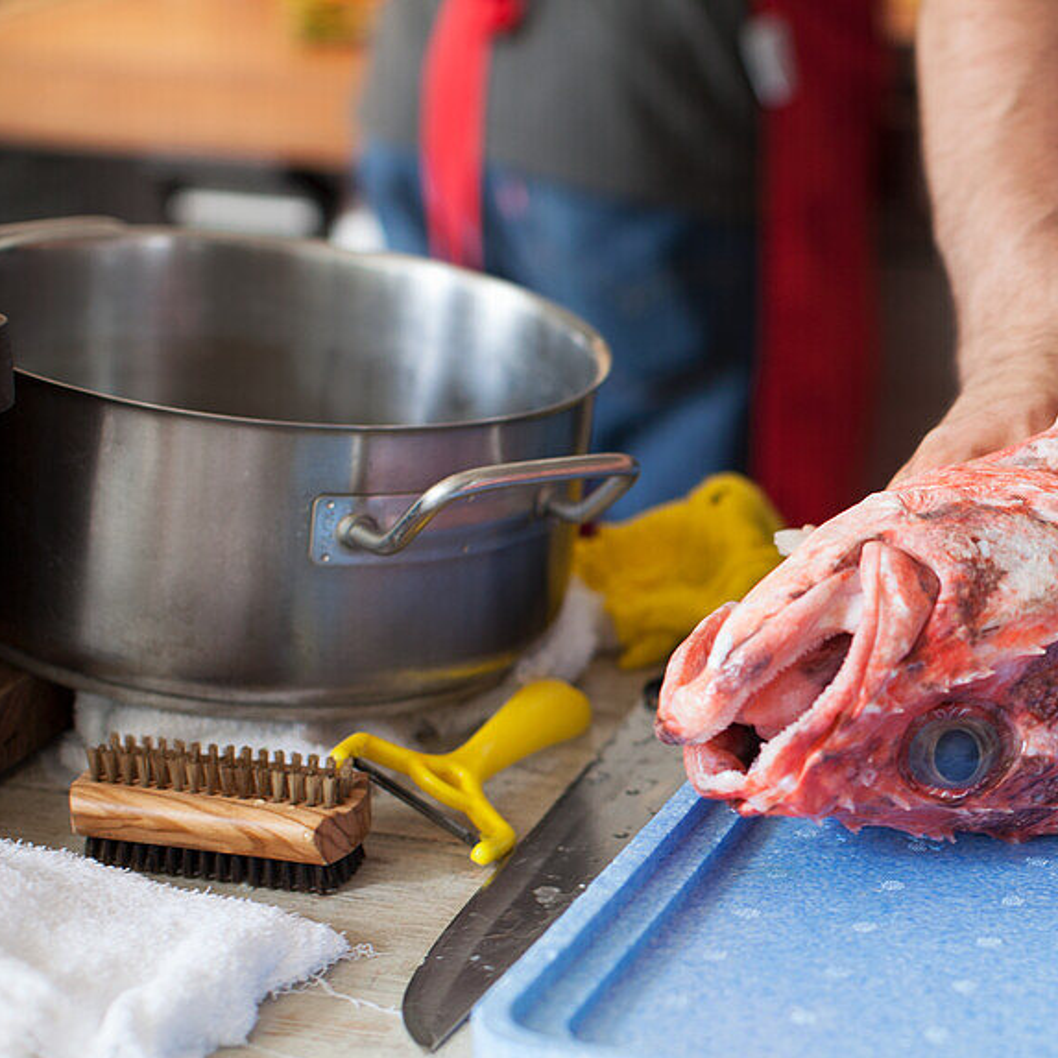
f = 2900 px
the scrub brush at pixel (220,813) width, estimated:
4.2 centimetres
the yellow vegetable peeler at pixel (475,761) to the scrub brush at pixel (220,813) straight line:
10.2 centimetres
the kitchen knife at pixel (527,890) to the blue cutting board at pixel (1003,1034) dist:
18.8 centimetres
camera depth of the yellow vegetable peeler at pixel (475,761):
100.6 centimetres
